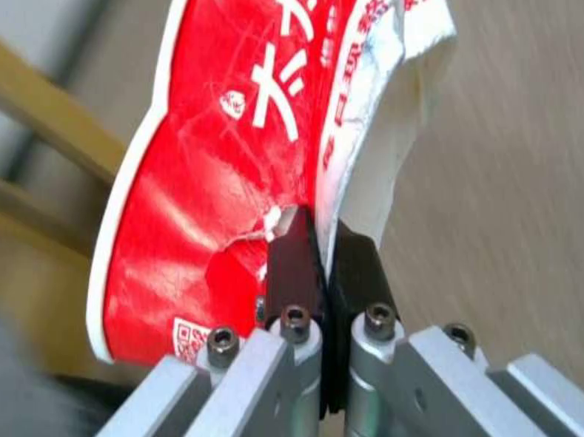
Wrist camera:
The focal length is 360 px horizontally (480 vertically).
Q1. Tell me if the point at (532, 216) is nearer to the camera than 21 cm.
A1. No.

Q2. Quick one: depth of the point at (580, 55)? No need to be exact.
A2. 31 cm.

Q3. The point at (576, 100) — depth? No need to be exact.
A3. 30 cm.

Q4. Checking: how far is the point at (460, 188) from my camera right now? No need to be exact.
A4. 33 cm.

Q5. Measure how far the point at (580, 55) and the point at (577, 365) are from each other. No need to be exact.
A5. 20 cm.

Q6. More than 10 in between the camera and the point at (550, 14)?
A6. Yes.

